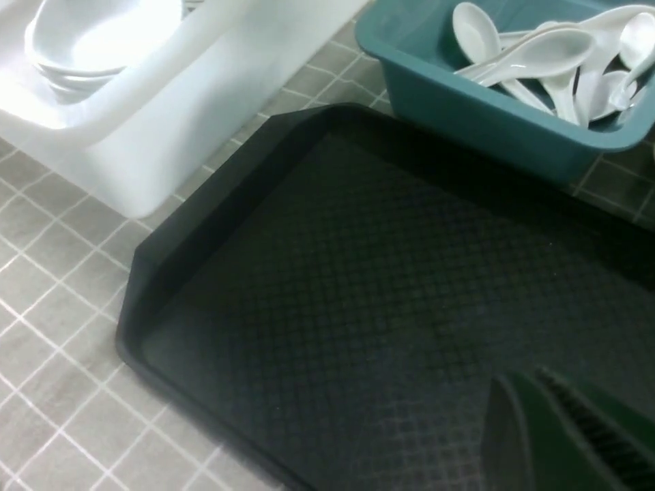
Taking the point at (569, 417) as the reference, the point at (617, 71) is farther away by 0.452 m.
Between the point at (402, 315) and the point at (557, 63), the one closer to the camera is the point at (402, 315).
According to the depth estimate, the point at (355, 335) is 0.441 m from the camera.
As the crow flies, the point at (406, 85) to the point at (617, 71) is 0.195 m.
